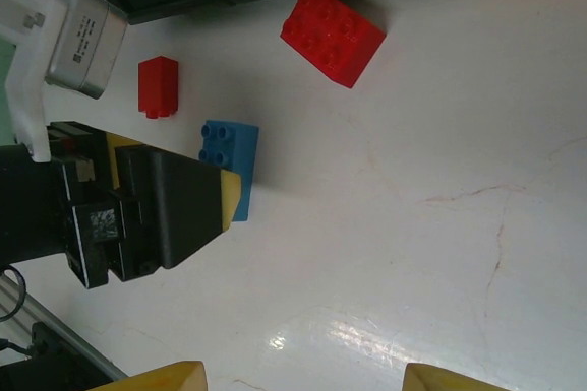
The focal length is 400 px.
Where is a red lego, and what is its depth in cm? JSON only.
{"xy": [160, 71], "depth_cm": 30.0}
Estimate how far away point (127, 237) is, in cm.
18.8
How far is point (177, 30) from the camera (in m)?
0.307
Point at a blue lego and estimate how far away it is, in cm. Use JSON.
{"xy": [230, 141], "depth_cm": 25.2}
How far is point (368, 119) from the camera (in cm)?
21.2
